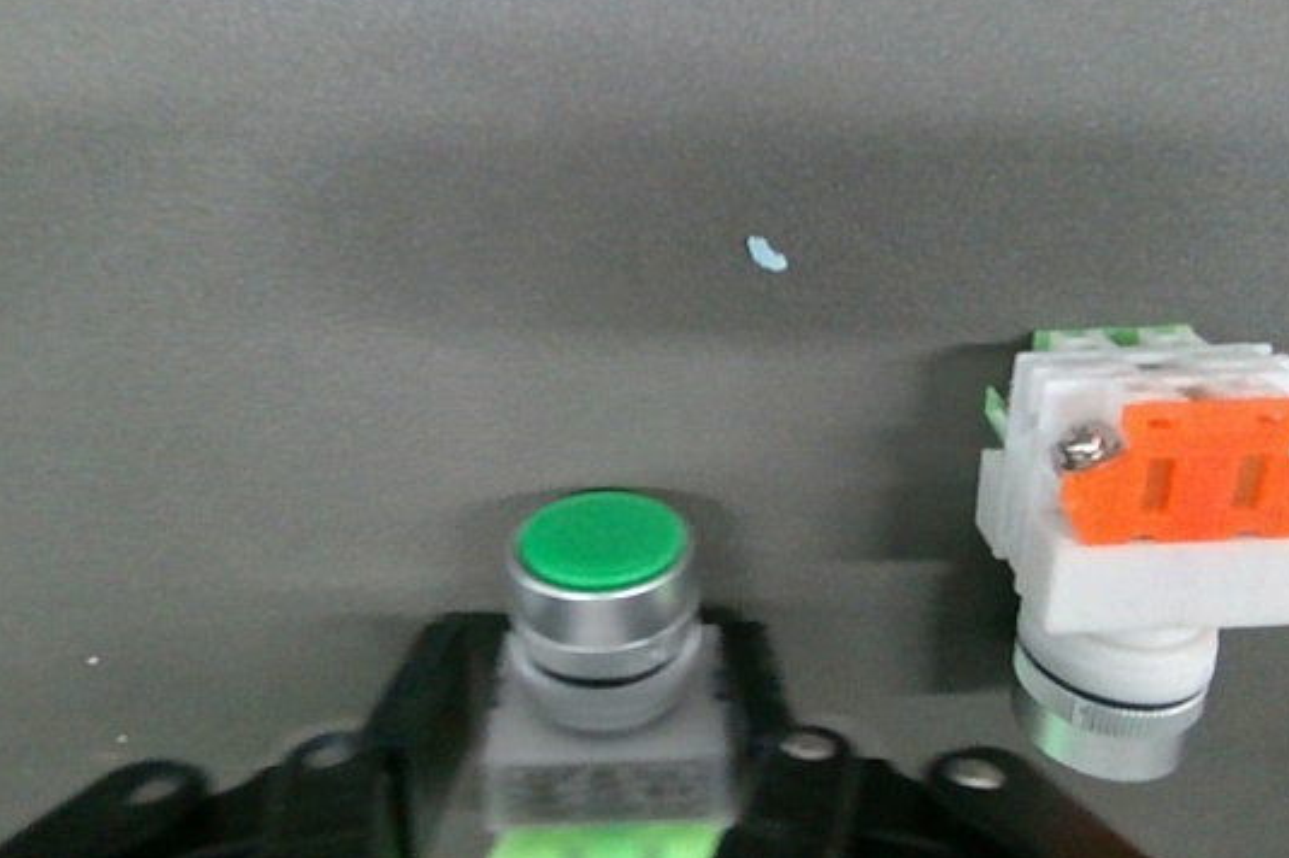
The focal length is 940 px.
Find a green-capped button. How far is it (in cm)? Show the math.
Location: (596, 543)
Endpoints: (519, 542), (687, 542)
Size in the image = 687 - 519 = 168 px
True size ≈ 2.5 cm
Distance from the camera = focal length × true size / size in the image = 940 × 2.5 / 168 = 14.0 cm
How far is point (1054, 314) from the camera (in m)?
0.139
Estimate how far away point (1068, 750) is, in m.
0.140
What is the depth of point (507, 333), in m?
0.139
